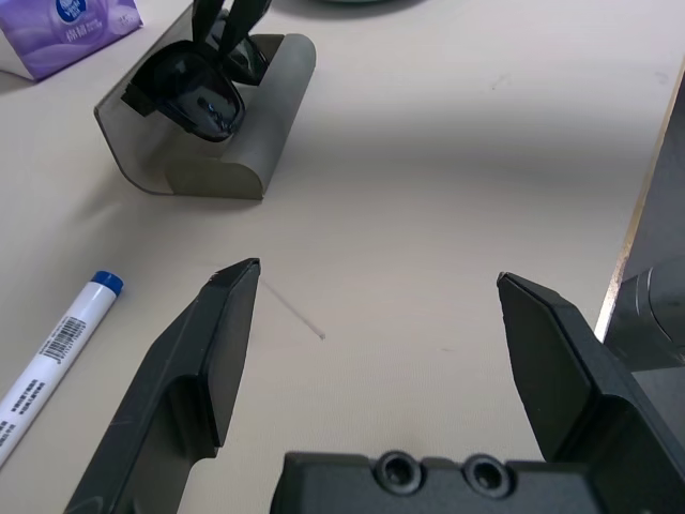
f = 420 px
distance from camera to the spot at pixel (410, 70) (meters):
0.34
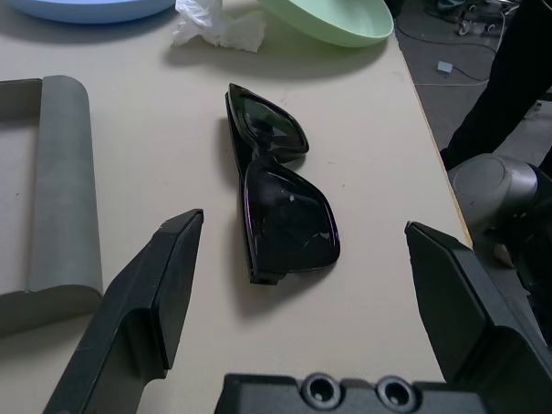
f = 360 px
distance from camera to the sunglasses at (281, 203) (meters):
0.19
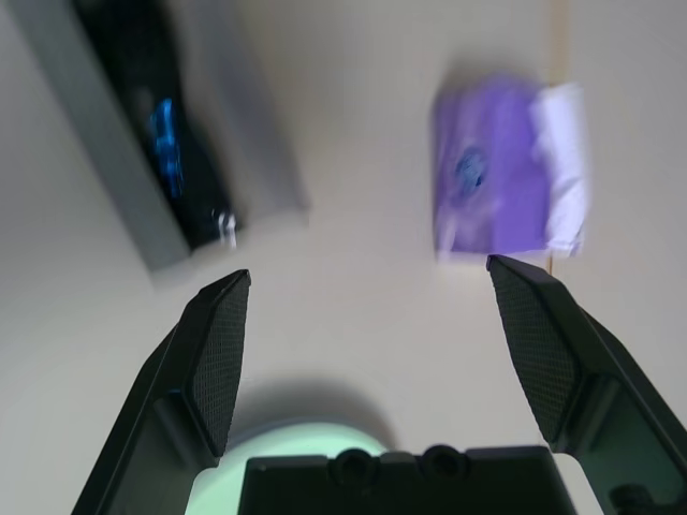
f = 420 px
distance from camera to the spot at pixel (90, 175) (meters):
0.22
